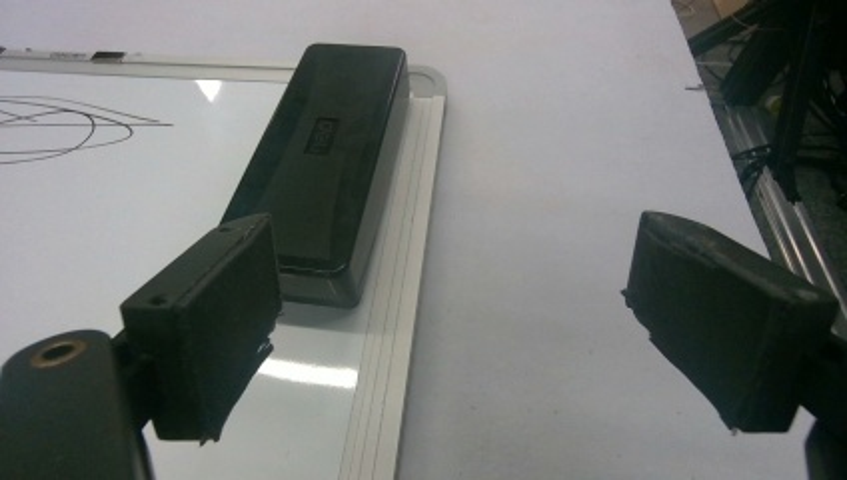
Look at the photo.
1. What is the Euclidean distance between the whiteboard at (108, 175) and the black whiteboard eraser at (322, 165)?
roughly 122 millimeters
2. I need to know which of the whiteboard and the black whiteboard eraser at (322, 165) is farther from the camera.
the whiteboard
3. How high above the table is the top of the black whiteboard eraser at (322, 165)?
roughly 37 millimeters
